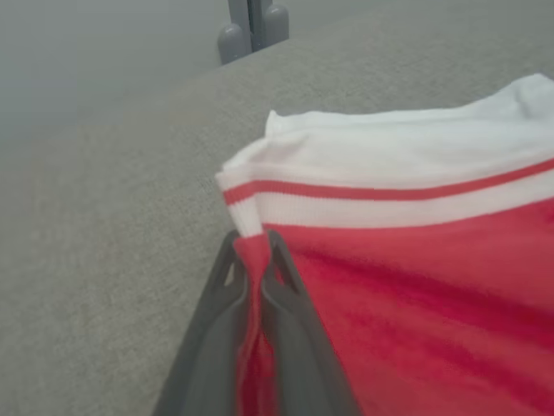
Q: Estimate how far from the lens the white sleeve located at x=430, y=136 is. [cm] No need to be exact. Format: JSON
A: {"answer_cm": 15}
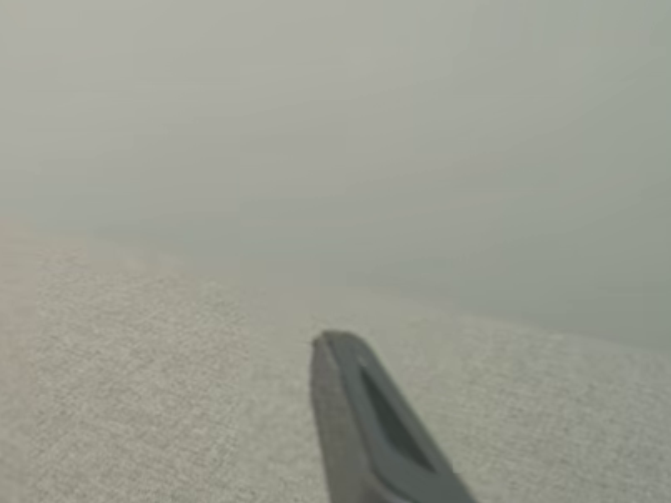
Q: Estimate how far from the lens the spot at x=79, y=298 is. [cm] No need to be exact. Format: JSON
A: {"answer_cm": 36}
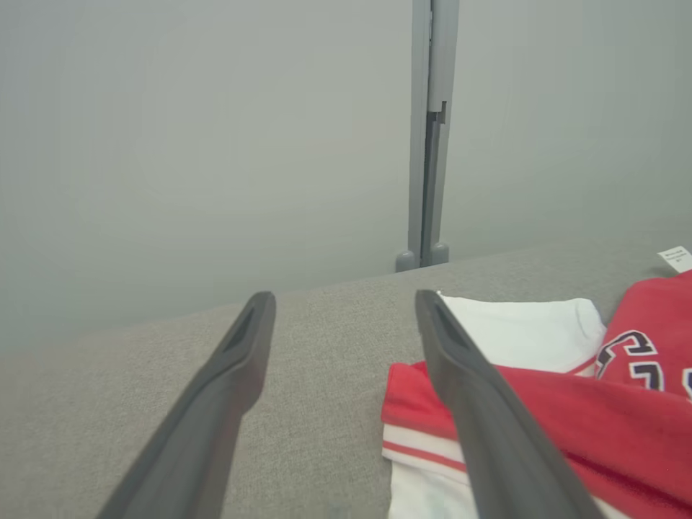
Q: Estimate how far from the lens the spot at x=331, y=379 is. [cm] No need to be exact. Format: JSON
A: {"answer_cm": 25}
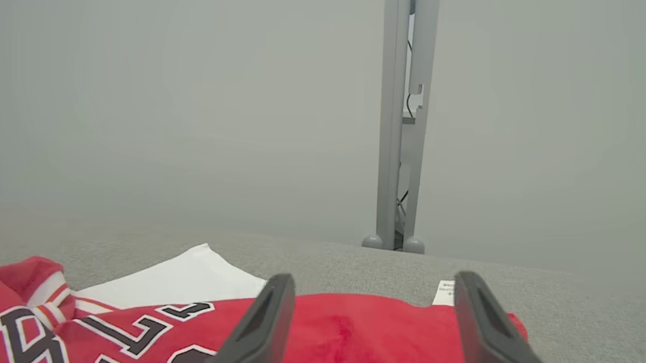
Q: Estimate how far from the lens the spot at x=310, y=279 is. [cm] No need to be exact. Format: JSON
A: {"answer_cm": 34}
